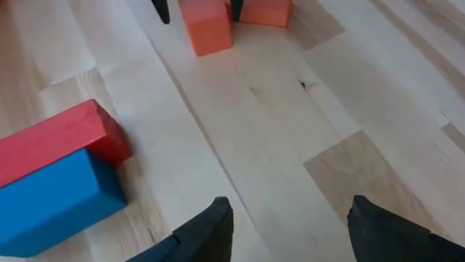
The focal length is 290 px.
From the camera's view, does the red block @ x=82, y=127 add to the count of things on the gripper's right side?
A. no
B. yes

A

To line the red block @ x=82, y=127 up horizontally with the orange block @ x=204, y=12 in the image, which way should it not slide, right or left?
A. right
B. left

B

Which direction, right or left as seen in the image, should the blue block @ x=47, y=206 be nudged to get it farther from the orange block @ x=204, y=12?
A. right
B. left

B

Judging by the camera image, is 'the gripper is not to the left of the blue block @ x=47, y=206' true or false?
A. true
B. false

A

